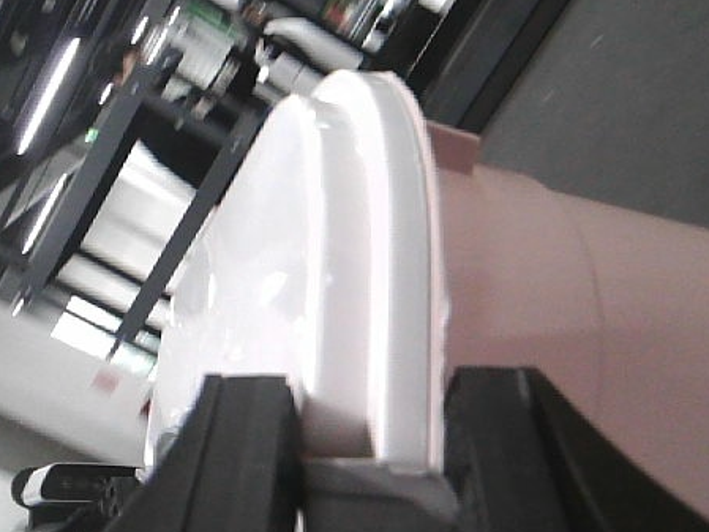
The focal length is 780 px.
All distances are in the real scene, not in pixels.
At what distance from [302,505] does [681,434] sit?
0.537 feet

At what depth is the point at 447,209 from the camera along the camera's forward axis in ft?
0.755

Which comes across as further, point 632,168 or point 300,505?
point 632,168

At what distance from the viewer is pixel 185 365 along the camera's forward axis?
0.739 ft

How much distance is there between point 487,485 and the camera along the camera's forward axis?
0.295 feet

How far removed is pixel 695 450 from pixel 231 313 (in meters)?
0.143

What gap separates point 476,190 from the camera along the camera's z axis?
24.4cm

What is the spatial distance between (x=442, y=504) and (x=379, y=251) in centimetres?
4.2

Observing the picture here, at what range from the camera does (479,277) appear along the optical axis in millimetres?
220

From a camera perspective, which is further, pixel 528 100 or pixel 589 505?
pixel 528 100

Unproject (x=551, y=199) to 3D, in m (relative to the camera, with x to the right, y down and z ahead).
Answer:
(0.065, -0.022, 0.259)

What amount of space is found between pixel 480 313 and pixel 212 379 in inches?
4.63

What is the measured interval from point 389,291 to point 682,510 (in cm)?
5.2

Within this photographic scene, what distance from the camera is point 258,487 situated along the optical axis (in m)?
0.089

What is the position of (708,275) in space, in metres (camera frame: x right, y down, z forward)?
(0.123, 0.003, 0.275)

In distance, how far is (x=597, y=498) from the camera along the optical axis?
85 millimetres

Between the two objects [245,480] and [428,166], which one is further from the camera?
[428,166]

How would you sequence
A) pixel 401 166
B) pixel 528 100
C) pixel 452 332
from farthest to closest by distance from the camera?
pixel 528 100, pixel 452 332, pixel 401 166

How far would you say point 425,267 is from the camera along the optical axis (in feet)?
0.425

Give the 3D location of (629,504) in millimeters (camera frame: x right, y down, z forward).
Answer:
(29, 25, 85)

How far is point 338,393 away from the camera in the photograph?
0.366ft

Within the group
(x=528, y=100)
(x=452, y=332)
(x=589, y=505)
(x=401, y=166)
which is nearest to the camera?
(x=589, y=505)
